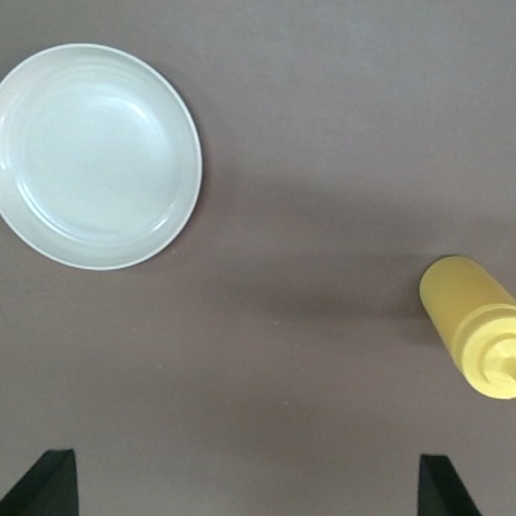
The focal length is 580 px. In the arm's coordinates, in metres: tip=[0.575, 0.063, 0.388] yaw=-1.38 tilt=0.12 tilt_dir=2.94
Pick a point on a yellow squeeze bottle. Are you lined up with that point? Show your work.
Yellow squeeze bottle: pixel (500, 348)
Where the gripper would land: (294, 226)
Error right in the picture ≈ 0.133 m
Error up in the picture ≈ -0.042 m
Picture right, in the arm's axes = (cos(yaw), sin(yaw)) = (cos(-1.38), sin(-1.38)) = (0.190, -0.982)
Picture up, in the arm's axes = (-sin(yaw), cos(yaw)) = (0.982, 0.190)
Move = error right × picture right + error up × picture up = 0.133 × (0.190, -0.982) + (-0.042) × (0.982, 0.190) = (-0.016, -0.139) m
Goal = tip + move = (0.575, 0.063) + (-0.016, -0.139) = (0.559, -0.076) m
Length of the move = √((-0.016)² + (-0.139)²) = 0.140 m
Lined up (within 0.02 m)? 0.140 ≥ 0.02, so no
